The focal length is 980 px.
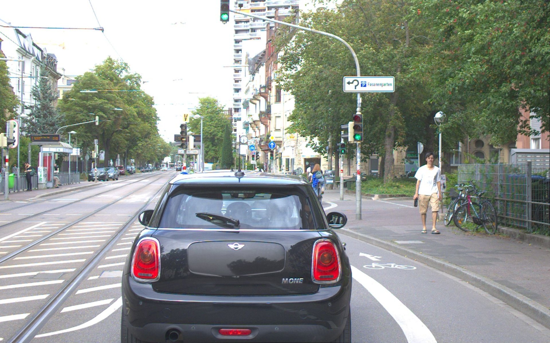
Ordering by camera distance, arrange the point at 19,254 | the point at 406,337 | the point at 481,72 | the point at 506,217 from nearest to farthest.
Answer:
the point at 406,337, the point at 481,72, the point at 19,254, the point at 506,217

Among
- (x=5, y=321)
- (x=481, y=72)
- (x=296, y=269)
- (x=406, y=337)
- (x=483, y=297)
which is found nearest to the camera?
(x=296, y=269)

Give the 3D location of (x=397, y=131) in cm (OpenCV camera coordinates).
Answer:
(643, -187, 5079)

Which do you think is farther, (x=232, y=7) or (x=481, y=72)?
(x=232, y=7)

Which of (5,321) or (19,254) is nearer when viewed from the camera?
(5,321)

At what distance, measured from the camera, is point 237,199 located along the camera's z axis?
280 inches

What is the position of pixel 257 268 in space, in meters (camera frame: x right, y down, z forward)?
(-0.11, 0.68, 6.70)

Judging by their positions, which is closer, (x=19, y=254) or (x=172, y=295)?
(x=172, y=295)

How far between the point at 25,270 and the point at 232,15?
51.0 ft

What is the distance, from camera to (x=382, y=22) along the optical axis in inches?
1902

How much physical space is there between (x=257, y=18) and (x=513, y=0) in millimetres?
13739

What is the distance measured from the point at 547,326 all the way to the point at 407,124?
40.9 metres

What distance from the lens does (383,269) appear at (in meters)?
14.8

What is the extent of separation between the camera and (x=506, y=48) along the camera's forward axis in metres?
15.5

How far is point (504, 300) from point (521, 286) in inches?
26.6

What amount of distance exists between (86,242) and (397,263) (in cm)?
690

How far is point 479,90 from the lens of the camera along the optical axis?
16354 mm

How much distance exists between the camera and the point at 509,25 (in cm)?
1466

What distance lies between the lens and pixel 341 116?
5252 cm

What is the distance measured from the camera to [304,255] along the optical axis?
6.69m

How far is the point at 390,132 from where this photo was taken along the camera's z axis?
57632mm

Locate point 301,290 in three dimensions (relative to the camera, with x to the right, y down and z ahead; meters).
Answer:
(0.20, 0.84, 6.72)

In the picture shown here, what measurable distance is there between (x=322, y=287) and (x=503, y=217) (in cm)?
1499
